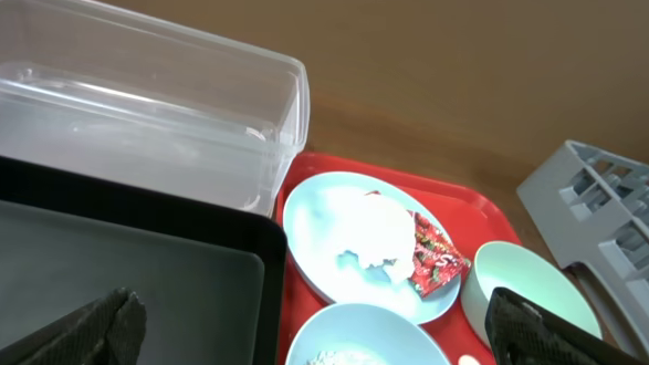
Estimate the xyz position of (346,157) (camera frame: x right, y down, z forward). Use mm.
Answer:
(29, -33, 482)

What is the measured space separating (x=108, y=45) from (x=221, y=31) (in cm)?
18.6

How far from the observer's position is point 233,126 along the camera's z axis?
0.45m

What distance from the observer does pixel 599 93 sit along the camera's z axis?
1.995 feet

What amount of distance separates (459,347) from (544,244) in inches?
9.65

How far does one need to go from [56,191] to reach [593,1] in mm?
699

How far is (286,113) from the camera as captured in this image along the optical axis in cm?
42.9

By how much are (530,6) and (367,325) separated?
1.690 ft

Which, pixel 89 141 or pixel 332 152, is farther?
pixel 332 152

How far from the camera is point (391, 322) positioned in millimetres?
272

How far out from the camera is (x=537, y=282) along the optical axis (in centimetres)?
36.8

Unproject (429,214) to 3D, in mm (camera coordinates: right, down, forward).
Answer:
(119, 36, 411)

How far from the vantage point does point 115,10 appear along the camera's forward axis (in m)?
0.37

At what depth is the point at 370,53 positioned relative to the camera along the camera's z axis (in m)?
0.56

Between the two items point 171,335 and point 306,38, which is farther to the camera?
point 306,38

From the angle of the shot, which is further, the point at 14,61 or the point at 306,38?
the point at 306,38

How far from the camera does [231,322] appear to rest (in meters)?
0.27

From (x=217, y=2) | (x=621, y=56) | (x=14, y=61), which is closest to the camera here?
(x=14, y=61)

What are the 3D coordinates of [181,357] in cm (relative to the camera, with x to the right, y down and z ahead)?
(-9.6, 11.8, 23.9)

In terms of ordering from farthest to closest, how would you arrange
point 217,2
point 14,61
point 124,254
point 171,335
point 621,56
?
point 621,56 > point 217,2 > point 14,61 > point 124,254 > point 171,335

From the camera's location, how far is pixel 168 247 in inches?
11.65

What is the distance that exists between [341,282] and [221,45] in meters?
0.29

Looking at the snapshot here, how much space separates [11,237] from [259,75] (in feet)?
0.92
